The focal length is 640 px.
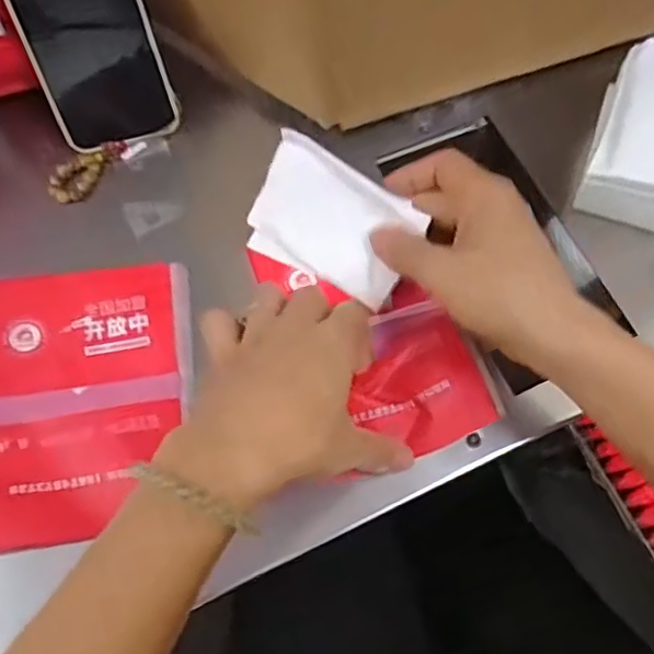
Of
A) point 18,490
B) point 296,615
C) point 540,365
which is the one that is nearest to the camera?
point 540,365

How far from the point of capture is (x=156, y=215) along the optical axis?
436mm

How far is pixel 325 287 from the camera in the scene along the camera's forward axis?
393mm

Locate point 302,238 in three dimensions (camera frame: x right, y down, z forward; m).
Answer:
(-0.014, -0.053, 0.398)

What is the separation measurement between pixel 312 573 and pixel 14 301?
0.314 metres

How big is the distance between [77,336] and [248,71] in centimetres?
20.8

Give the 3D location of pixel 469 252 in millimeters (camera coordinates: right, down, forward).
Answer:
(71, -37, 321)

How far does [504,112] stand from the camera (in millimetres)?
461

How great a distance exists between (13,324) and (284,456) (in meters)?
0.222

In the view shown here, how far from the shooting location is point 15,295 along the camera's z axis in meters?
0.401

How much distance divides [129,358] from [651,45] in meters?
0.367

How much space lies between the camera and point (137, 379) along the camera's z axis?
38.3 cm

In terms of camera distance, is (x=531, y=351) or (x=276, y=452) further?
(x=531, y=351)

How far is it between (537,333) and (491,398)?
0.260 ft

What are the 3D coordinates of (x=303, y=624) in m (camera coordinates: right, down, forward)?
(-0.019, 0.245, 0.515)

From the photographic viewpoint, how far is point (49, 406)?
1.246ft

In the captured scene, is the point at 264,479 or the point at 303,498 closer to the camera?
the point at 264,479

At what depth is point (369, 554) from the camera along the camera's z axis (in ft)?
1.821

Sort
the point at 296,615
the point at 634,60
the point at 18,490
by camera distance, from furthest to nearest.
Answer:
the point at 296,615
the point at 634,60
the point at 18,490

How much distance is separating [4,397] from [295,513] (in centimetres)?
19.4

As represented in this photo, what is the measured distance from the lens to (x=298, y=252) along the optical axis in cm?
40.0

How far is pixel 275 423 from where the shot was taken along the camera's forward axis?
0.260m

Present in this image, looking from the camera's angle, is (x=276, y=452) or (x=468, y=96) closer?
(x=276, y=452)
